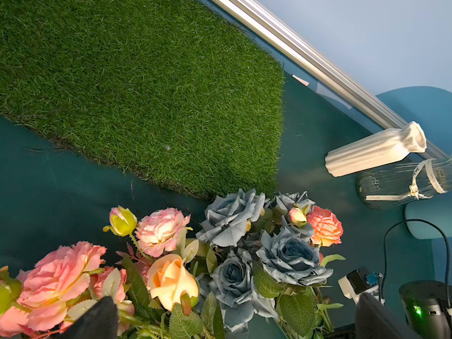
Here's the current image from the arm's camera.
Query: In the approach direction, what's the distance between the fingertips and the white ribbed vase, in cm?
Result: 33.0 centimeters
Query: Relative to my fingertips, how far to the side is the white ribbed vase, in cm?
Result: right: 26.9 centimeters
